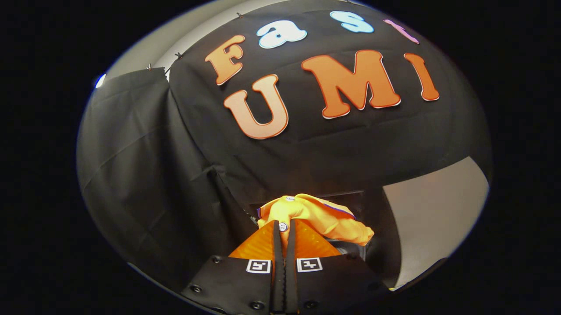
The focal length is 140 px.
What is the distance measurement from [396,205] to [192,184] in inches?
38.17

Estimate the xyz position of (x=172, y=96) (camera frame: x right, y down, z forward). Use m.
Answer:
(-0.791, -0.543, 0.669)

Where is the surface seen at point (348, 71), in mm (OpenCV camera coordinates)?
(262, -427, 422)

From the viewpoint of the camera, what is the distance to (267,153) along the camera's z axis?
30.71 inches

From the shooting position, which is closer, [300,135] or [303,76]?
[303,76]

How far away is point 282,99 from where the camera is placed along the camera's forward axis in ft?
1.917

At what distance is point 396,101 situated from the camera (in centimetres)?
41.8

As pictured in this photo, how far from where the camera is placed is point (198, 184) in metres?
0.782

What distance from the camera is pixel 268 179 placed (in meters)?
0.888

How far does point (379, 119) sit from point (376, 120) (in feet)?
0.062

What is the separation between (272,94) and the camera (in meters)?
0.582

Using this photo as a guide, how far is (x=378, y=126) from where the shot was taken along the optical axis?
1.696ft

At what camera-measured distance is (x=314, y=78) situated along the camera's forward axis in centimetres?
48.8

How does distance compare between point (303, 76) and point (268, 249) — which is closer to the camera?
point (268, 249)

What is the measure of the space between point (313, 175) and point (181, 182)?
0.779m

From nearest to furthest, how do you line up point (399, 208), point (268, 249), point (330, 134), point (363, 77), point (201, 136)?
point (268, 249), point (399, 208), point (363, 77), point (330, 134), point (201, 136)

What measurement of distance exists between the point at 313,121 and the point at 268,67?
14.18 inches

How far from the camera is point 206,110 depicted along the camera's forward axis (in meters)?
0.729

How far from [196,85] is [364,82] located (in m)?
0.919

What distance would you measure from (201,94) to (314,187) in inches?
37.25

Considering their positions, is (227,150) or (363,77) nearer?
(363,77)

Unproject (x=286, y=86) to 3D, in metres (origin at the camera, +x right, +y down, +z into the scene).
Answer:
(0.011, -0.384, 0.543)

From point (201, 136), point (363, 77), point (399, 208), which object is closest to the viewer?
point (399, 208)
